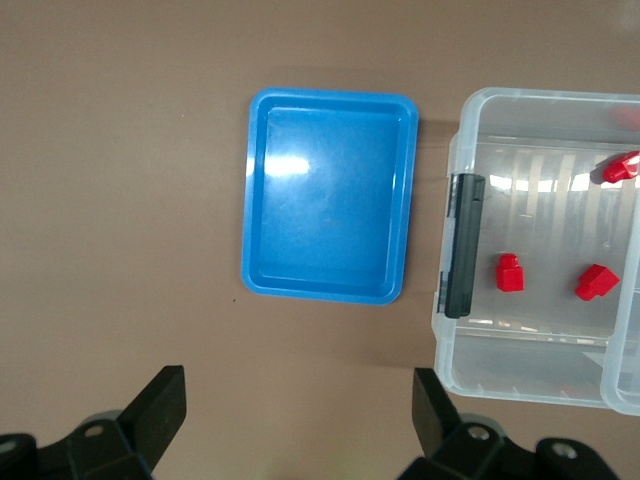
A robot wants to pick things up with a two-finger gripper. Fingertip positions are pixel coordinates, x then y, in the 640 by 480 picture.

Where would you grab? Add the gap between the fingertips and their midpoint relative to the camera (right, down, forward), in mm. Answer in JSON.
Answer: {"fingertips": [[486, 269], [525, 270]], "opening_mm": 63, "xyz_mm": [297, 42, 628]}

